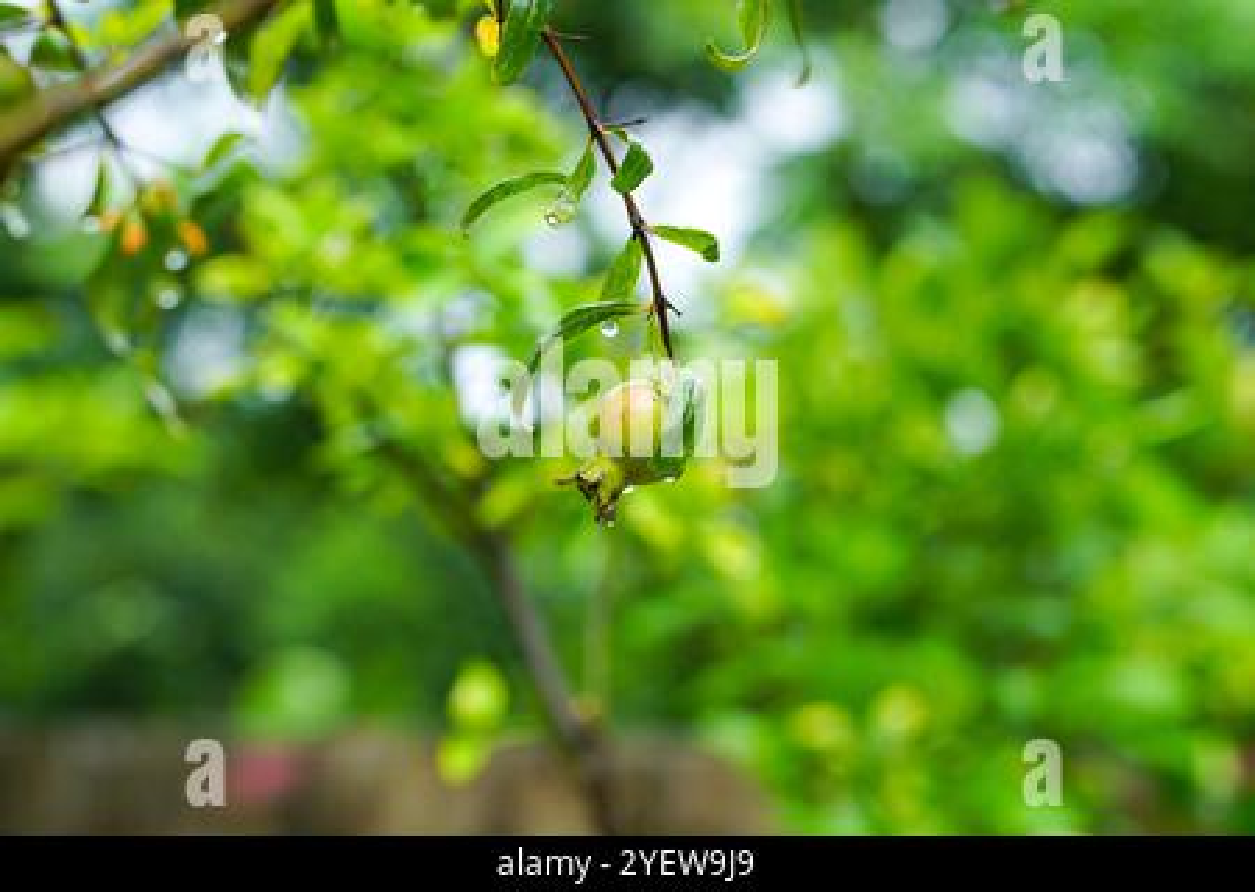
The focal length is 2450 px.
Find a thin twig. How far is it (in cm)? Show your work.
Pixel: (626, 196)
Endpoints: (550, 29), (673, 358)
Span in the image = √((673 − 550)² + (358 − 29)²) = 351 px
True span ≈ 9.4 cm
Depth = focal length × true span ÷ span in the image = 2450 × 9.4 ÷ 351 = 65.6 cm
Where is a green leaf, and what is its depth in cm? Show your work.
Pixel: (581, 324)
Endpoints: (528, 360), (640, 302)
Span in the image = √((640 − 528)² + (360 − 302)²) = 126 px
True span ≈ 3.4 cm
Depth = focal length × true span ÷ span in the image = 2450 × 3.4 ÷ 126 = 66.1 cm
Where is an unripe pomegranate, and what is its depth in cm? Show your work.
Pixel: (637, 441)
Endpoints: (592, 505), (687, 377)
Span in the image = √((687 − 592)² + (505 − 377)²) = 159 px
True span ≈ 4.3 cm
Depth = focal length × true span ÷ span in the image = 2450 × 4.3 ÷ 159 = 66.3 cm
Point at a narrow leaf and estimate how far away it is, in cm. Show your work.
Pixel: (511, 190)
Endpoints: (464, 216), (564, 174)
Span in the image = √((564 − 464)² + (216 − 174)²) = 108 px
True span ≈ 2.9 cm
Depth = focal length × true span ÷ span in the image = 2450 × 2.9 ÷ 108 = 65.8 cm
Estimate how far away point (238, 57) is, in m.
0.824
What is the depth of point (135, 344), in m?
0.884
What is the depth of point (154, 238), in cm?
85.3
